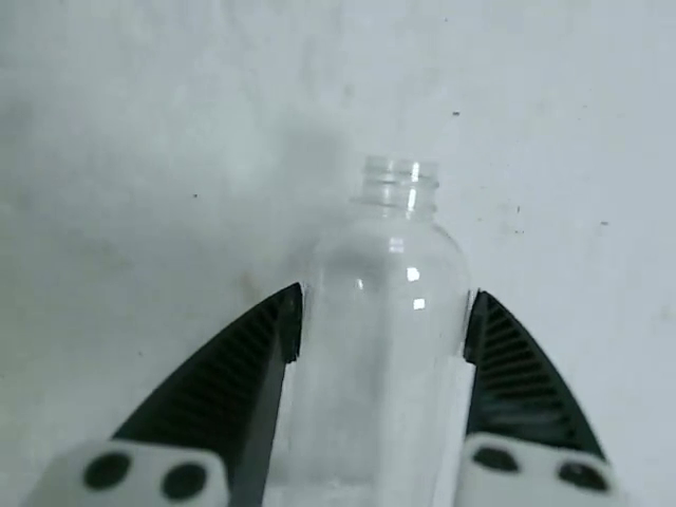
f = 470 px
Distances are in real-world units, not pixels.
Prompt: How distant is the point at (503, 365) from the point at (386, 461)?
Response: about 76 mm

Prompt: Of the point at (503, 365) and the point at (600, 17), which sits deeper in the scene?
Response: the point at (600, 17)

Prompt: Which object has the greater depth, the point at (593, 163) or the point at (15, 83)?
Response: the point at (593, 163)

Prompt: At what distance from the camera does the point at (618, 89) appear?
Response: about 161 mm

